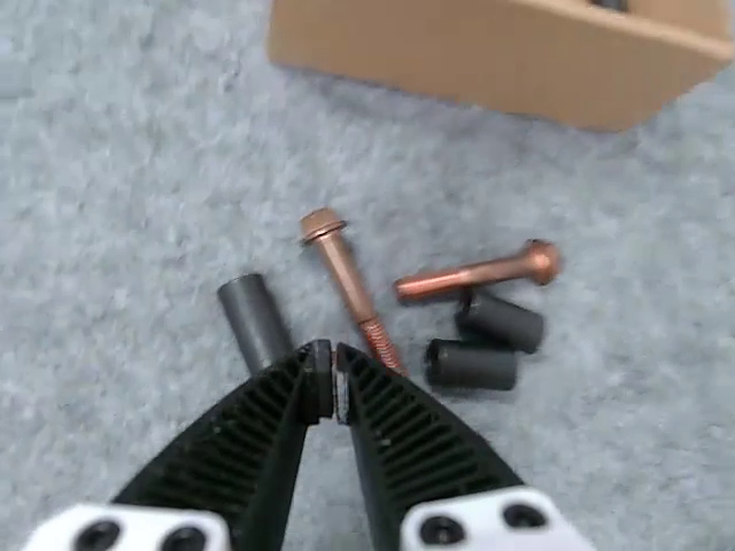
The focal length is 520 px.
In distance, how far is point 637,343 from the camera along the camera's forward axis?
0.22m

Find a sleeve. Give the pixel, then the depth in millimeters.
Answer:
(253, 320), 172 millimeters

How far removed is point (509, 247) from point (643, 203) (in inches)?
2.84

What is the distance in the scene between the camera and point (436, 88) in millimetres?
218

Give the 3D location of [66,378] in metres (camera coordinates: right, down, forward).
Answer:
(-0.090, 0.034, 0.164)

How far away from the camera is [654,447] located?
20.9 cm

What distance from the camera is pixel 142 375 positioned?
17.1 centimetres

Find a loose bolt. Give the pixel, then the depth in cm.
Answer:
[347, 277], 18.5 cm

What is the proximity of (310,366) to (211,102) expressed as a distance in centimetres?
12.4

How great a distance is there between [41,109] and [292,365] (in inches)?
5.40

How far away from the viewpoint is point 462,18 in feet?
0.60

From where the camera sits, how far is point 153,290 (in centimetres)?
17.7

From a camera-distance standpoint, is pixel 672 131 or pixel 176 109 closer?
pixel 176 109

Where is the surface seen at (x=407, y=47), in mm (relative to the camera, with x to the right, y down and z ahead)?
(20, -83, 197)

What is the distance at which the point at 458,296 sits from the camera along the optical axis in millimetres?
204

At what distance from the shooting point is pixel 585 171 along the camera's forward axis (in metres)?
0.23

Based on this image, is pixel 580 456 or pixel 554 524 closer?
pixel 554 524

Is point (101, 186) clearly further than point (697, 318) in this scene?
No

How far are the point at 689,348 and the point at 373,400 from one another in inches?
7.18
